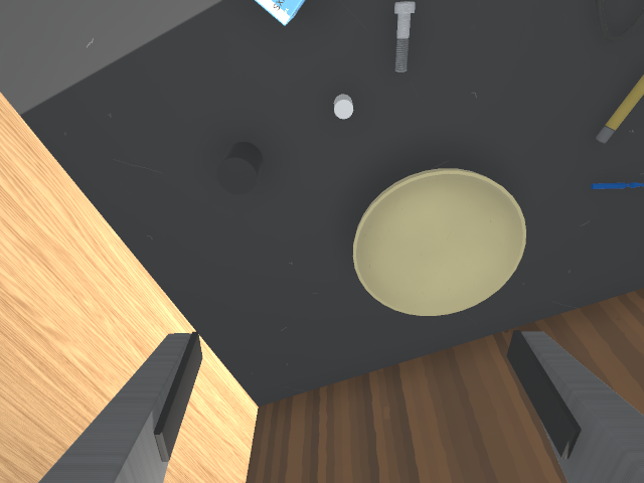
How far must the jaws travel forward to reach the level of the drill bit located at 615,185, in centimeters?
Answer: Roughly 29.5 cm
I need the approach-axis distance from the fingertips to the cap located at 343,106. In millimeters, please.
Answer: Roughly 282 mm
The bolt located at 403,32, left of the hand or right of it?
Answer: Right
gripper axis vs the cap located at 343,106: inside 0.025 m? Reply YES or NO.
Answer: YES
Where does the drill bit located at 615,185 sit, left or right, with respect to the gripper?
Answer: Right
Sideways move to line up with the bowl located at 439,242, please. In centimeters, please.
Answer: 11.5 cm to the right
